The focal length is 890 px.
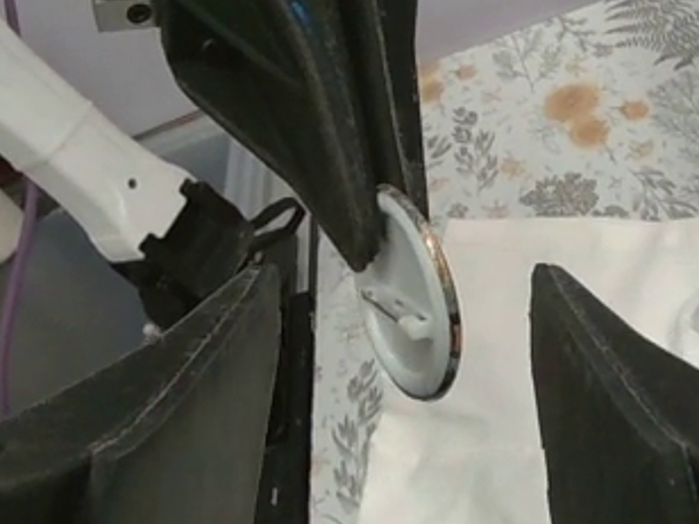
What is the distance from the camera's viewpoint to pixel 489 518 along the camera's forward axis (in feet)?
1.723

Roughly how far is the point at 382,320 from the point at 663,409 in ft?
0.330

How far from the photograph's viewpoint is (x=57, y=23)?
33.56 inches

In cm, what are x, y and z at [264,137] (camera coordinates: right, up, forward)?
(-1.9, 2.9, 20.3)

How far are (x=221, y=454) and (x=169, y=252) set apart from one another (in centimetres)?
49.3

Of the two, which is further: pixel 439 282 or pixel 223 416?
pixel 439 282

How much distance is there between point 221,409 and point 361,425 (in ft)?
1.673

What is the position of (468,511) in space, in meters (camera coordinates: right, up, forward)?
(0.070, -0.145, 0.533)

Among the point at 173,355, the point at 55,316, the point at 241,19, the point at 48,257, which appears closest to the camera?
the point at 173,355

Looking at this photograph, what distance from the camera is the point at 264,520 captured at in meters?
0.601

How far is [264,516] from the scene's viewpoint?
602 mm

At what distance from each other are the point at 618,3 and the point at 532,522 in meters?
0.463

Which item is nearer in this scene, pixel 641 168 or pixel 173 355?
pixel 173 355

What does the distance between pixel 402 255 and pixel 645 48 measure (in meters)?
0.604

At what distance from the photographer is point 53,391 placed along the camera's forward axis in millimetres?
773

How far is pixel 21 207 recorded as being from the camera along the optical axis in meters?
0.950

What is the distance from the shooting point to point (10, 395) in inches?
31.20

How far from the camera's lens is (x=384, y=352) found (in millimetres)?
185

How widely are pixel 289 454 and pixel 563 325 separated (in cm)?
52.6

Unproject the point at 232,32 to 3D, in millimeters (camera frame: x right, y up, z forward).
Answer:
(-26, 51, 196)

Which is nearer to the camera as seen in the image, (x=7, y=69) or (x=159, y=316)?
(x=7, y=69)

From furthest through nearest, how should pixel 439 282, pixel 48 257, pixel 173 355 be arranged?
pixel 48 257
pixel 439 282
pixel 173 355

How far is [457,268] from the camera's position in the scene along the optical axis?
65.0 centimetres
